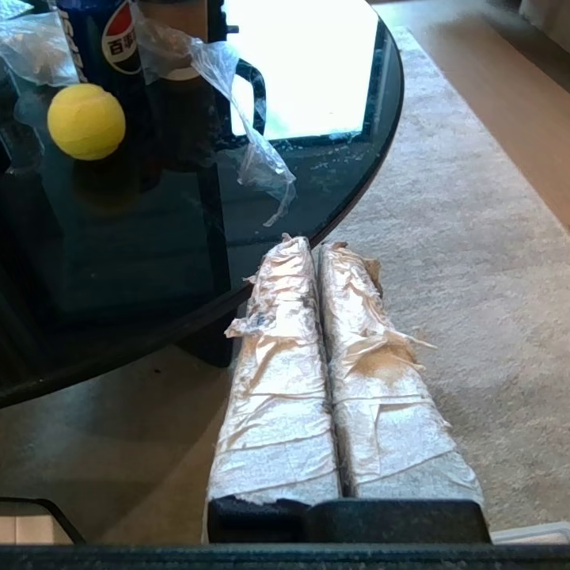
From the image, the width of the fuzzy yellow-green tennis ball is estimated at 65 mm.
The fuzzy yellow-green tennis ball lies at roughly 431 mm from the camera.
